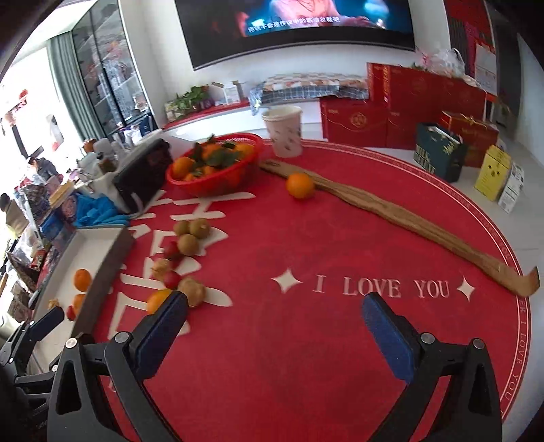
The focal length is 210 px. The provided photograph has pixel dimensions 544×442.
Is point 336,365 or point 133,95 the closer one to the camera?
point 336,365

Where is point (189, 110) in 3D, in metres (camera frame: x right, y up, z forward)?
(-0.768, 1.112, 1.568)

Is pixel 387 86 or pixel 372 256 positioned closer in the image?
pixel 372 256

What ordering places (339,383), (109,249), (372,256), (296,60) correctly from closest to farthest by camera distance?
(339,383), (372,256), (109,249), (296,60)

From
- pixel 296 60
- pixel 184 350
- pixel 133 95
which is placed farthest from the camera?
pixel 133 95

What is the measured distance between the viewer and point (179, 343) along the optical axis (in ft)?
0.545

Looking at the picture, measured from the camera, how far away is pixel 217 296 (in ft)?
0.645

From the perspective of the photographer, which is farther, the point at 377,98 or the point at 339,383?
the point at 377,98

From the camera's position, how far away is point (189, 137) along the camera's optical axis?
5.265 ft

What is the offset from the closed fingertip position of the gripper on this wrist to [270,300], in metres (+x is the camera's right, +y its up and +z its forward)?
(-0.004, -0.025, 0.056)

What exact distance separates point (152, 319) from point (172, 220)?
25.3 cm

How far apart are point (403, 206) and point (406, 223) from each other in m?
0.039

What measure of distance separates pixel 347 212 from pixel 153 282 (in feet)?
0.832

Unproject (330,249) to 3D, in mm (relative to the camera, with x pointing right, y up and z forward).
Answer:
(58, -17, 211)

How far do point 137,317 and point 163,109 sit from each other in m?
2.128

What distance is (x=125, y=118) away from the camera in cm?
155.7

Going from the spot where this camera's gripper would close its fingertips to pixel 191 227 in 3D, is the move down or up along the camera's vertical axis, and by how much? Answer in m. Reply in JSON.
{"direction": "up", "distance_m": 0.043}

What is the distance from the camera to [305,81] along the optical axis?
114.7 centimetres

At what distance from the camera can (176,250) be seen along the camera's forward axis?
0.231 m

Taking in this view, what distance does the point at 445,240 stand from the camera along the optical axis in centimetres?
17.5

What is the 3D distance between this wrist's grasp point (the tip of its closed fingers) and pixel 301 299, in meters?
0.061

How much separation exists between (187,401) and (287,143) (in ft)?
1.239

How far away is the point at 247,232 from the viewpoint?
9.83 inches

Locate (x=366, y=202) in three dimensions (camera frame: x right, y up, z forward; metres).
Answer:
(0.112, 0.037, 0.236)

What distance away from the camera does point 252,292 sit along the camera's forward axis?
0.193 m

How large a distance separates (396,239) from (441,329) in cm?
10.9

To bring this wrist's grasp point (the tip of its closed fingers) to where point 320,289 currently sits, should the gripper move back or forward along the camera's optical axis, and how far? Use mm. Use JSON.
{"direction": "forward", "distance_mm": 54}
